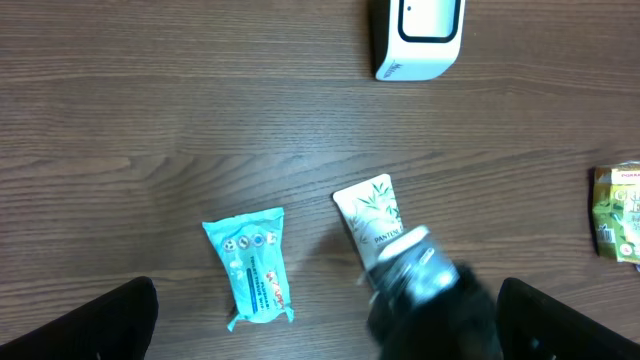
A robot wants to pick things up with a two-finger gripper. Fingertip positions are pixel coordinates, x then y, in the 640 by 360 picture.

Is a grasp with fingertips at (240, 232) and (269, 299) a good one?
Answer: No

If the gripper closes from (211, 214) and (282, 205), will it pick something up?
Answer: No

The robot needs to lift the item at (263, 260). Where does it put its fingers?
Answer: [[219, 278], [291, 260]]

